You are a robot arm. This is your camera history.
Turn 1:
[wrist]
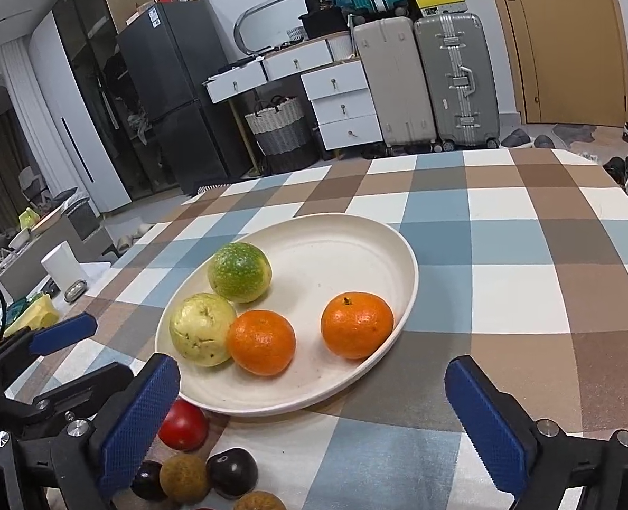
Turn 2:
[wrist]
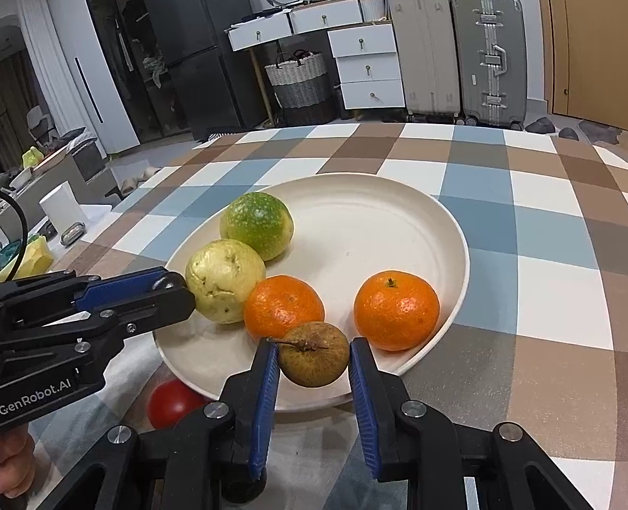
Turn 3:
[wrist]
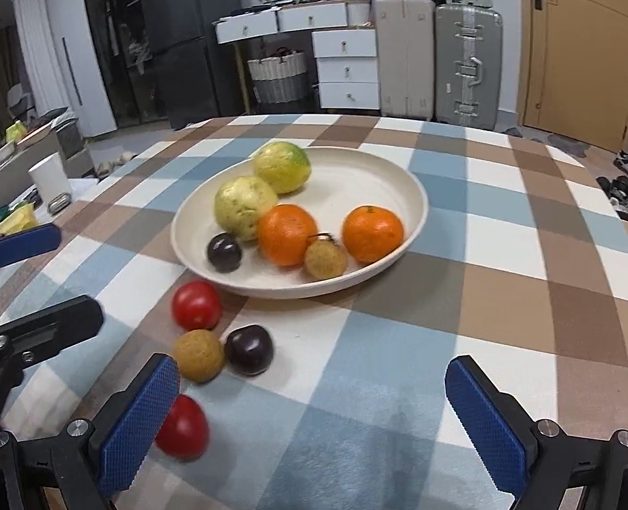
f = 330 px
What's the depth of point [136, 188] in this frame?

Around 41.1 centimeters

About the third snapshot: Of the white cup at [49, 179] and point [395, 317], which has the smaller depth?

Point [395, 317]

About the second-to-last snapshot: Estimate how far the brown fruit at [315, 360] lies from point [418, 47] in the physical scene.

Around 184.8 centimeters

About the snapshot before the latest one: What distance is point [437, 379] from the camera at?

Around 15.4 centimeters

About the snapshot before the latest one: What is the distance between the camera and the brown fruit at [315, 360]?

Around 11.8 centimeters

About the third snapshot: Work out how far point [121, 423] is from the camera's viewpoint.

Around 6.5 centimeters

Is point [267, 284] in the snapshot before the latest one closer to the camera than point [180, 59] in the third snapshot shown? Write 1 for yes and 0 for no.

1

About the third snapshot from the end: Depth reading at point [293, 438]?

Around 16.9 centimeters

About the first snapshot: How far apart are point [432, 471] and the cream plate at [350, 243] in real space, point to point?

Around 21.2 centimeters

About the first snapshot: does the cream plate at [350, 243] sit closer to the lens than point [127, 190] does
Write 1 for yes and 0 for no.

1

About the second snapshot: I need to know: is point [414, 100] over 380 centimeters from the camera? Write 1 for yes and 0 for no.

0

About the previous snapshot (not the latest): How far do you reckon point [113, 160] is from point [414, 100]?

Around 328.8 centimeters

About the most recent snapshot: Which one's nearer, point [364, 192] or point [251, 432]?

Point [251, 432]

